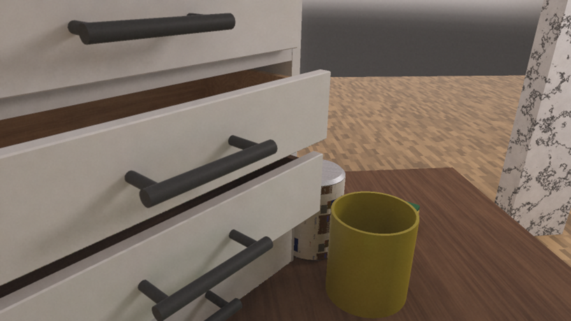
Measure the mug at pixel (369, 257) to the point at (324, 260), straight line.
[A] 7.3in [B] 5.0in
[B] 5.0in
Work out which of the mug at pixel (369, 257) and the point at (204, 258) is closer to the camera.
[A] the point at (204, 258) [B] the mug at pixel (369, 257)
[A] the point at (204, 258)
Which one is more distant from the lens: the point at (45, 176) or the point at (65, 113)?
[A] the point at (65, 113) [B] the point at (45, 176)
[A] the point at (65, 113)
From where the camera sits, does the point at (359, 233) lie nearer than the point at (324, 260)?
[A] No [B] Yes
[B] Yes
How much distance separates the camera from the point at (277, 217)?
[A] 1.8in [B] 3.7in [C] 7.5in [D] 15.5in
[D] 15.5in
